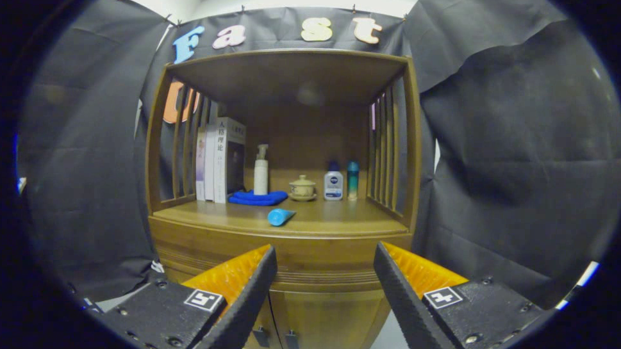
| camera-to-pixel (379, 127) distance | 53.5 centimetres. |
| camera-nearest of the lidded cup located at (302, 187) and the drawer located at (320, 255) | The drawer. |
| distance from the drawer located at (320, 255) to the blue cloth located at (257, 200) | 28.1 centimetres. |
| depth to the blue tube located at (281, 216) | 36.9 centimetres. |
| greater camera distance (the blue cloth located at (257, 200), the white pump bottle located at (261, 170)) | The white pump bottle. |
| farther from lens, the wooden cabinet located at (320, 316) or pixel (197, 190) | Pixel (197, 190). |
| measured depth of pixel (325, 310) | 33.9 centimetres. |
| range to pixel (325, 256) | 33.4 centimetres. |
